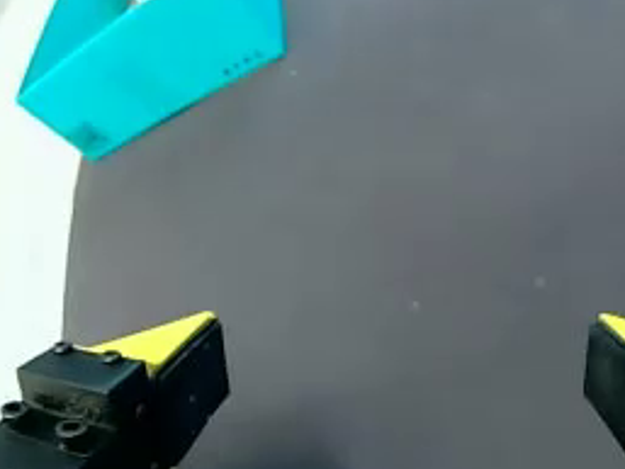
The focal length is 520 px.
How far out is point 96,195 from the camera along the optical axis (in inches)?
23.30

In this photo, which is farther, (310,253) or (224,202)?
(224,202)

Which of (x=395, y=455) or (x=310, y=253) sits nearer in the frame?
(x=395, y=455)

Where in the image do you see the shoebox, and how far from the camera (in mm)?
[151,20], 449 mm

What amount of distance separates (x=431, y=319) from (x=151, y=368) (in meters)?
0.266

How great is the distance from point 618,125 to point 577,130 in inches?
1.21

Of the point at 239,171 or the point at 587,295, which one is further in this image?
the point at 239,171

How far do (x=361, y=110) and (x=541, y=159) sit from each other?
0.539ft

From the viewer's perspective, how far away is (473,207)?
345 millimetres

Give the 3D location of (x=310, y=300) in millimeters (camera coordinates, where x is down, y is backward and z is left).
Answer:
(49, -386, 3)

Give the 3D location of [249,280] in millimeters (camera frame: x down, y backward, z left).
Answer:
(39, -422, 52)

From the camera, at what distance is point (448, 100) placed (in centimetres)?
38.7

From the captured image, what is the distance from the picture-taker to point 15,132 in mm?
2888

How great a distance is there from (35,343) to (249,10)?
1.978 m

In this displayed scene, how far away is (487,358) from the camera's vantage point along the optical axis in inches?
11.95

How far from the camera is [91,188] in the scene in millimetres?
605

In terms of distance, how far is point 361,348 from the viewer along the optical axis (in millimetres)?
351

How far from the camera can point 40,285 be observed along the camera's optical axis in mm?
2059
